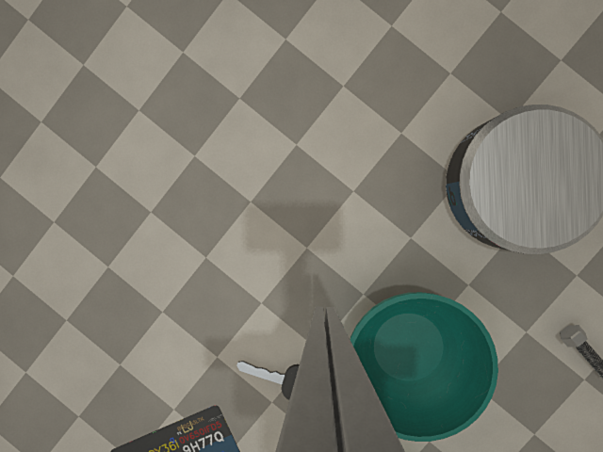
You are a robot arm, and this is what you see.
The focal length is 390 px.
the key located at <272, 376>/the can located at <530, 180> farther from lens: the key
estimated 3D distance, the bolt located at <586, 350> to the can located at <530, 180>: 11.9 cm
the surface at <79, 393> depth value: 27.5 cm
